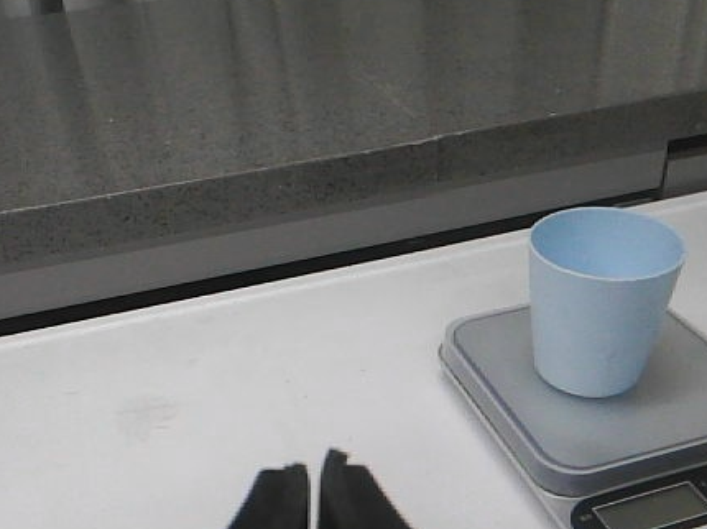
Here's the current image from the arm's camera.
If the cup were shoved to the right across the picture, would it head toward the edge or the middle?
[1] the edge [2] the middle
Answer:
[1]
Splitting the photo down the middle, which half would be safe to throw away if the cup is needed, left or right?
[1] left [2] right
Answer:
[1]
